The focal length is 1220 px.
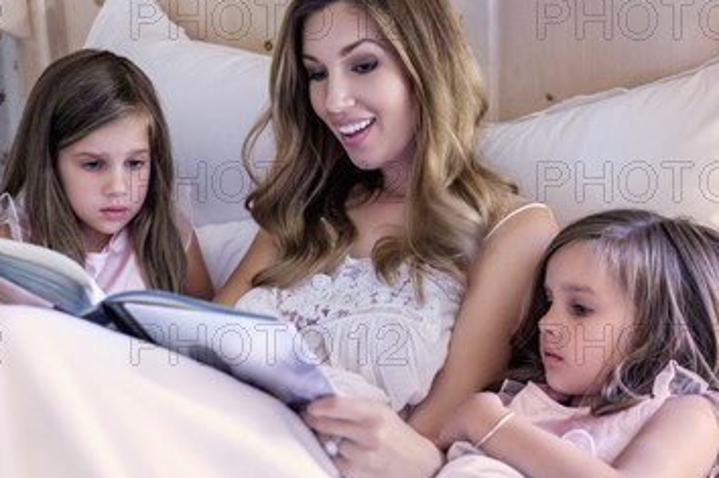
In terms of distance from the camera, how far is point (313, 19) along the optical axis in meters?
1.37

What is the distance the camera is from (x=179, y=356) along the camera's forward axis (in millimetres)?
1002

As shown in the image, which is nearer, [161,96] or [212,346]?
[212,346]

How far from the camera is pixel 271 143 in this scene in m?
1.59

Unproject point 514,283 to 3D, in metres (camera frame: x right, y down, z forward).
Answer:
(0.16, 0.05, 1.29)

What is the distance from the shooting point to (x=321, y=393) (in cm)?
104

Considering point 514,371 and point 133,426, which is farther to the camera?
point 514,371

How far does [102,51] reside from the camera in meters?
1.55

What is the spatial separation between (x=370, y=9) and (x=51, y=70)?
46 cm

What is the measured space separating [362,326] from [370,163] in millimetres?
192

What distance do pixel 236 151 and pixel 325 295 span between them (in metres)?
0.34

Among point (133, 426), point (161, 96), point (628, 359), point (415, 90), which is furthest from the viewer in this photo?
point (161, 96)

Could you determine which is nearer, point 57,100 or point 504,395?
point 504,395

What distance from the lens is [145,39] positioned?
1.74 m

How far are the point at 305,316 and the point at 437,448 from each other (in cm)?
28

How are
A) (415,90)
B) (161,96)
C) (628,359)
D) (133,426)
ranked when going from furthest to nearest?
(161,96)
(415,90)
(628,359)
(133,426)

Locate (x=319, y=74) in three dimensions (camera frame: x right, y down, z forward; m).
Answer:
(-0.05, -0.19, 1.39)

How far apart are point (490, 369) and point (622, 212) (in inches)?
8.5

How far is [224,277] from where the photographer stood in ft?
5.38

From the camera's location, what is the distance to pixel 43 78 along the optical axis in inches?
60.5

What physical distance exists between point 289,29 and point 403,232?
27 centimetres

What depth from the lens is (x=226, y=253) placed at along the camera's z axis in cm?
163

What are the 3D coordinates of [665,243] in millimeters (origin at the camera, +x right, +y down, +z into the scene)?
(292, 4, 1170)
